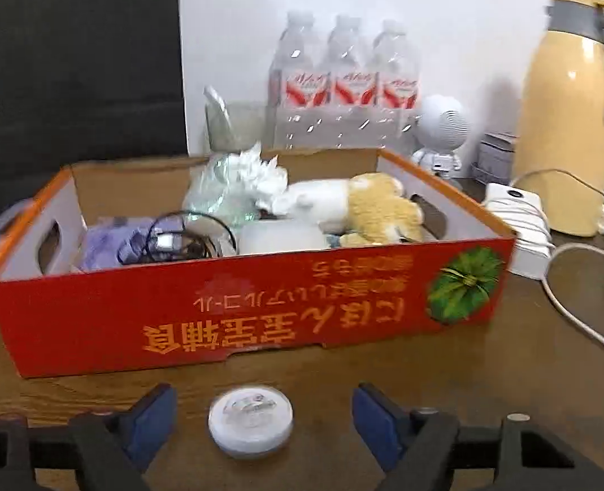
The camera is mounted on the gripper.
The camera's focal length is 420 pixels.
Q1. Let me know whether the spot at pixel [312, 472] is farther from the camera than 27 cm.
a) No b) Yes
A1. a) No

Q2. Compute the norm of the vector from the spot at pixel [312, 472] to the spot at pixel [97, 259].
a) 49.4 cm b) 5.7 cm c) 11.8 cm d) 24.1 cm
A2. d) 24.1 cm

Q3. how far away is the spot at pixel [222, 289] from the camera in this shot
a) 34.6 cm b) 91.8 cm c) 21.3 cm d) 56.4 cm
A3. c) 21.3 cm

